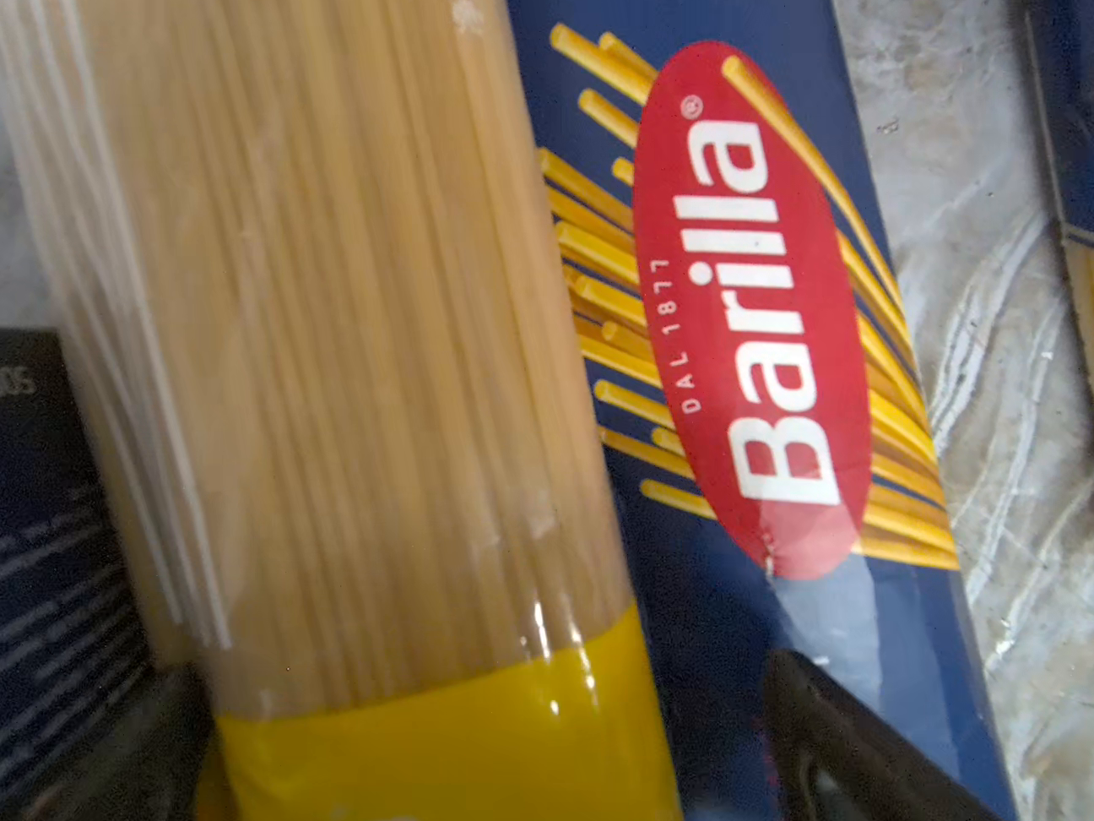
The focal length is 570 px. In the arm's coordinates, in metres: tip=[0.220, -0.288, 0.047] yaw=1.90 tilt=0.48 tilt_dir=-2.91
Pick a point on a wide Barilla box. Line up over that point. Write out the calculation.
Wide Barilla box: pixel (726, 264)
Going straight down, the gripper lands at: (484, 685)
Gap right in the picture ≈ 0.039 m
Gap up in the picture ≈ 0.065 m
Picture right, in the arm's axes = (cos(yaw), sin(yaw)) = (cos(1.90), sin(1.90)) = (-0.323, 0.946)
Picture up, in the arm's axes = (-sin(yaw), cos(yaw)) = (-0.946, -0.323)
Move = gap right · picture right + gap up · picture up = 0.039 · (-0.323, 0.946) + 0.065 · (-0.946, -0.323) = (-0.074, 0.016) m
Goal = tip + move = (0.220, -0.288) + (-0.074, 0.016) = (0.146, -0.272) m
Length of the move = √((-0.074)² + 0.016²) = 0.076 m
Lined up before moving (within 0.02 m)? 0.076 ≥ 0.02, so no
